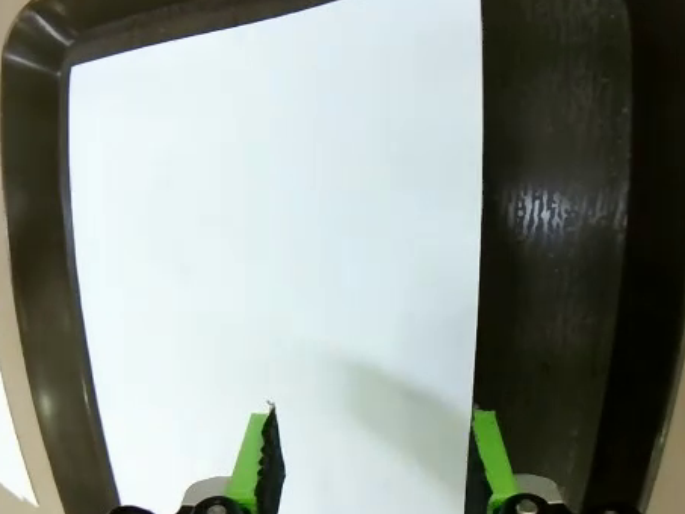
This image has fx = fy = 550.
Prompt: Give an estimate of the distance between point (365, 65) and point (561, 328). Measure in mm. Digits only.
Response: 107

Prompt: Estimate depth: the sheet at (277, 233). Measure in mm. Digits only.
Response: 201

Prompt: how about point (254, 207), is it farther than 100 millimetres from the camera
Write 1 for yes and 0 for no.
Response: 1

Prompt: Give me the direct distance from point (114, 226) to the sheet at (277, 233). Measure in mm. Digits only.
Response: 90

